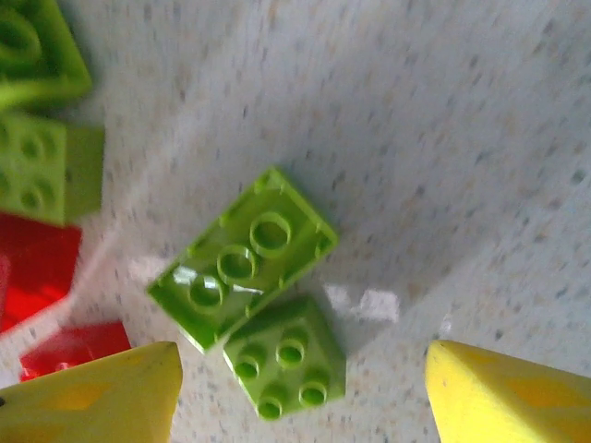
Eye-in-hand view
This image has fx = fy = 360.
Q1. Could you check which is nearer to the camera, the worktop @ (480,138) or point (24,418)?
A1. point (24,418)

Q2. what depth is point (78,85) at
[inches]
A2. ~4.4 inches

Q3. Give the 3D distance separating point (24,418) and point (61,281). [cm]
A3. ~9.2 centimetres

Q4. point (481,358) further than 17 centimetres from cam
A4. no

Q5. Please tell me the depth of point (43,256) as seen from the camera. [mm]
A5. ~124 millimetres

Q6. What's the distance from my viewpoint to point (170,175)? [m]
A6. ~0.127 metres

